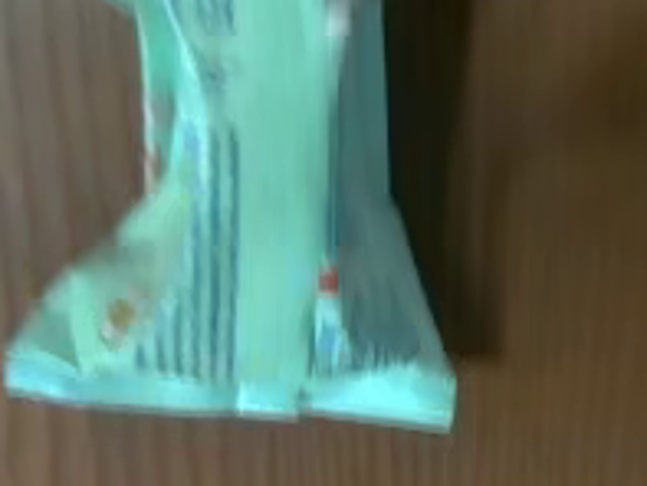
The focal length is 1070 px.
> i need the depth for the spot at (307, 425)
24.6 cm
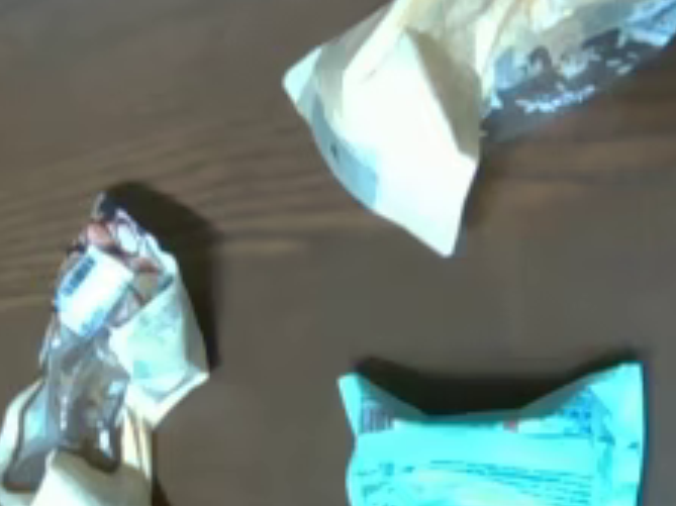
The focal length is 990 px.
> i need the depth for the spot at (544, 407)
38.8 cm
